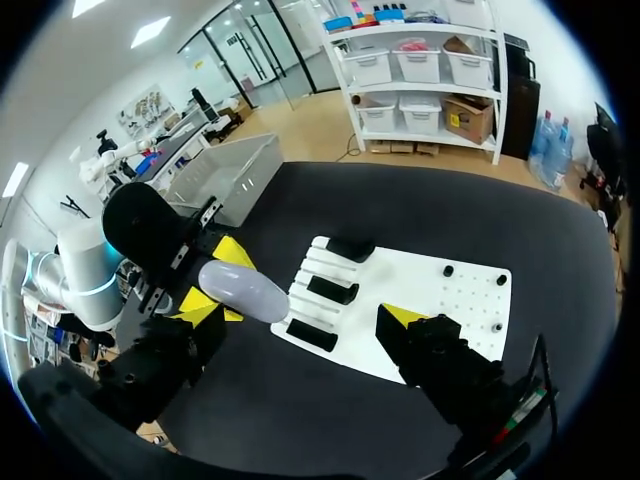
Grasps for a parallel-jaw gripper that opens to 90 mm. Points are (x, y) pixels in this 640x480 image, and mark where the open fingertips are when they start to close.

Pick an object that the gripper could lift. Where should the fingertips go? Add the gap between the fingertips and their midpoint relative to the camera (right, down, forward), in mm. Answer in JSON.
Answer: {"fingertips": [[309, 352], [324, 321]], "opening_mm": 42, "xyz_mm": [11, 122, 227]}

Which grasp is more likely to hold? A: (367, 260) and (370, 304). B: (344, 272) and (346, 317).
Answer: B

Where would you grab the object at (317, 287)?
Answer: [[329, 309], [341, 279]]

